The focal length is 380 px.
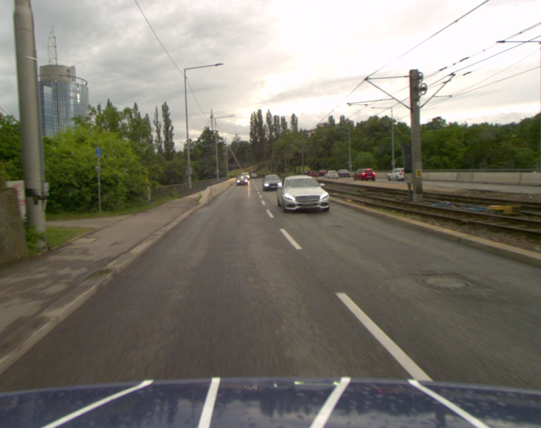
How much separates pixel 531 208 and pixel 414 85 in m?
7.94

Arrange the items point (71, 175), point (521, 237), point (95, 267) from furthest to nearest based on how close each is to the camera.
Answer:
point (71, 175) → point (521, 237) → point (95, 267)

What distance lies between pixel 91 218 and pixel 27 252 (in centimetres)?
780

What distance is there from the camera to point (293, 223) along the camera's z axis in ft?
41.8

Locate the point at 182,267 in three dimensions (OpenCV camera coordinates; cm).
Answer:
(-176, 102, 727)

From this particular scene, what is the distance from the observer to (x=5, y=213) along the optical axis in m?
6.25

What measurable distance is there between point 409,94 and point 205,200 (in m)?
12.5

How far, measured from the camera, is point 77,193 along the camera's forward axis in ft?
47.9

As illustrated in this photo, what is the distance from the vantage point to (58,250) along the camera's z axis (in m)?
7.79

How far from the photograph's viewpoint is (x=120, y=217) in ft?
49.9

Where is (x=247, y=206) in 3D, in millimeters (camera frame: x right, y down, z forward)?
(-1391, -451, 19930)

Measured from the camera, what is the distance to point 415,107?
1957 cm

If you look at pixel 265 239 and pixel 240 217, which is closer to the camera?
pixel 265 239

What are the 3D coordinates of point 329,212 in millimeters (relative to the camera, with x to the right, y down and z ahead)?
(2172, -127, 15953)

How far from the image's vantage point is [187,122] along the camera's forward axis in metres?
31.0

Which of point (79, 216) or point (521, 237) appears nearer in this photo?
point (521, 237)

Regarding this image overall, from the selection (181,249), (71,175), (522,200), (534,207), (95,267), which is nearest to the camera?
(95,267)

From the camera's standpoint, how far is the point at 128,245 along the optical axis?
9.07 m

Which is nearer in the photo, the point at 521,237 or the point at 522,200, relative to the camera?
the point at 521,237

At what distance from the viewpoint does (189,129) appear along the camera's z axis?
31.2 metres

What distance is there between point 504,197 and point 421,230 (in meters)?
12.8

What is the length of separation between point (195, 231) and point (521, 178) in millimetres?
28765

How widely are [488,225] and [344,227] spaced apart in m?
4.43
